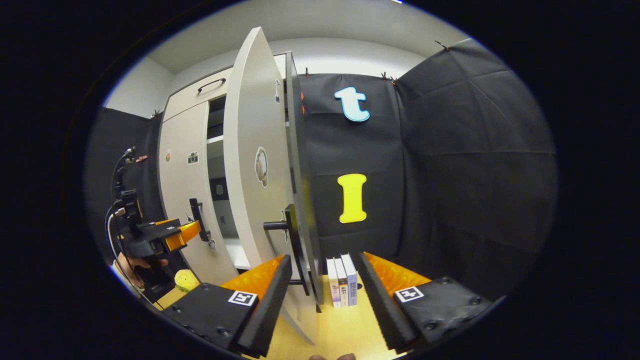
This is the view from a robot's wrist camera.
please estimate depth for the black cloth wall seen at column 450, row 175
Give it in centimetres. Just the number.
57.7
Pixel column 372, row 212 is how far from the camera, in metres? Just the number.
0.928
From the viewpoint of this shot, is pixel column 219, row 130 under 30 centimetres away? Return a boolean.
false
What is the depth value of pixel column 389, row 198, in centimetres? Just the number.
93.9
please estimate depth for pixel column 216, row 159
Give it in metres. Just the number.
0.655
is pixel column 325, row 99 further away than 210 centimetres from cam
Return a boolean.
false
